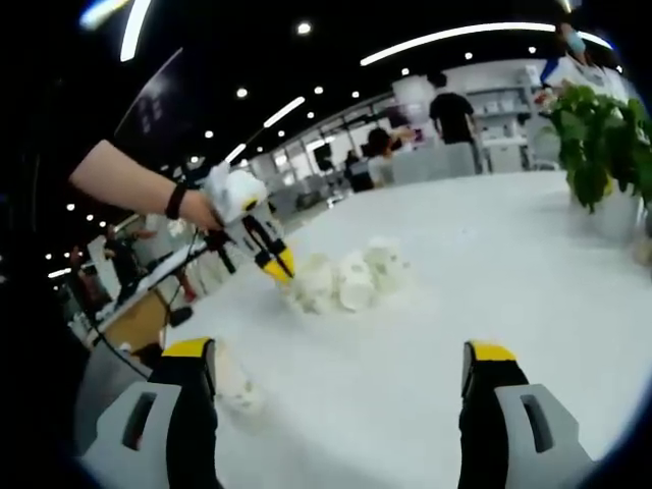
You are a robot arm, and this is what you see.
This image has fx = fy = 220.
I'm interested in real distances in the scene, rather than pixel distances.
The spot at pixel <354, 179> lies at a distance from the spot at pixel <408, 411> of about 4.79m.
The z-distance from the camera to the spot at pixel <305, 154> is 4.91m.
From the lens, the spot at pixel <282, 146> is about 4.79m away.
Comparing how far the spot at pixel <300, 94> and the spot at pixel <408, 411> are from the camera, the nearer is the spot at pixel <408, 411>.
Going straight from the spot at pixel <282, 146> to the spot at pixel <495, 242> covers 5.37m.
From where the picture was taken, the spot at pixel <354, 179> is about 4.63m away.
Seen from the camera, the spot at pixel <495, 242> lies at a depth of 0.34m.
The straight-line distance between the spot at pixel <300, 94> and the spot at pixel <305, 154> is 1.56m.
